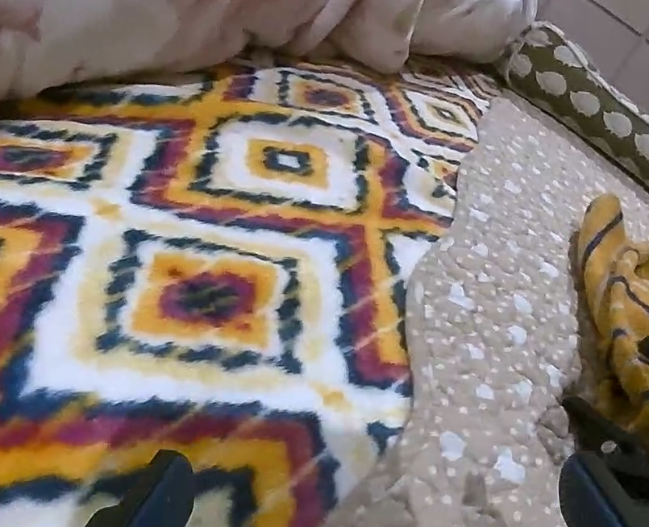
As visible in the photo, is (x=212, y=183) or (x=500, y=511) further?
(x=212, y=183)

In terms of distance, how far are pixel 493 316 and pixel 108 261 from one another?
0.625 ft

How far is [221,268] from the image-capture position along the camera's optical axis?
0.210 m

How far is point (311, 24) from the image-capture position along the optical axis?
1.276 ft

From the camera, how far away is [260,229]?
24.1 cm

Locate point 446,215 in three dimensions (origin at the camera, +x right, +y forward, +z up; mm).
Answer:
(77, 310, 31)

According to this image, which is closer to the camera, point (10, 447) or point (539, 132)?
point (10, 447)

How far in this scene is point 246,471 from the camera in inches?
5.59

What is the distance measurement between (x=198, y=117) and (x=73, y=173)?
3.73 inches

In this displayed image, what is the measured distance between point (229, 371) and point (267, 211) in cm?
10.4

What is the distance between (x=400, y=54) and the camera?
449 mm

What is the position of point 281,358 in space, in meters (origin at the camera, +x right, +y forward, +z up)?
(-0.017, 0.187, -0.036)

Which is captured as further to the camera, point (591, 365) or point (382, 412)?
point (591, 365)

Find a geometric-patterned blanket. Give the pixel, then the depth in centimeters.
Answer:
(101, 279), 17.4 centimeters

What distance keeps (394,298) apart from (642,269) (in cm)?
20.2

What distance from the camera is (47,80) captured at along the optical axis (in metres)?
0.233

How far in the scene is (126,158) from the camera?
0.796 ft

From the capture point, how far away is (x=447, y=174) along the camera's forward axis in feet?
1.178

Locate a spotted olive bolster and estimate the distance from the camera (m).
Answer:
(625, 142), 0.569 m
